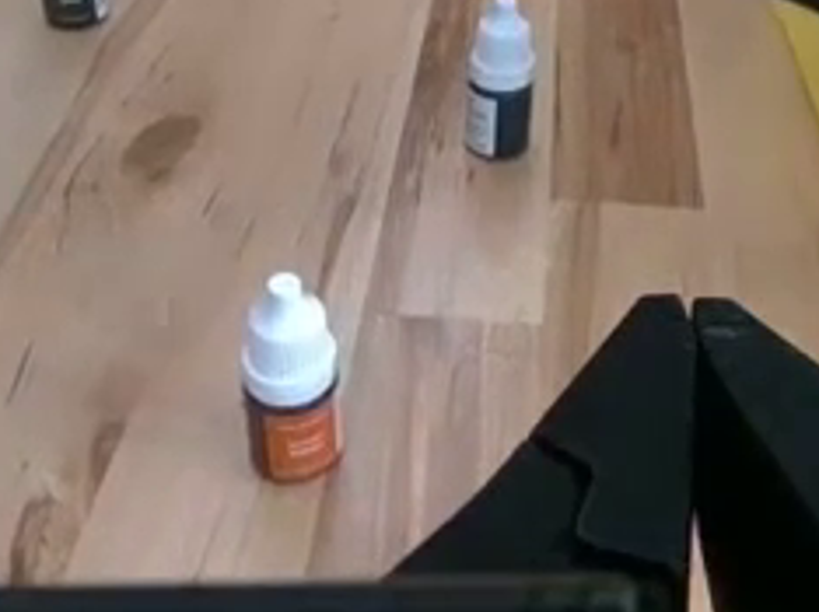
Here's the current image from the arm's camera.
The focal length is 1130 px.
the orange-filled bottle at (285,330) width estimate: 1.9 centimeters
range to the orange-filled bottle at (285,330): 22.2 centimeters
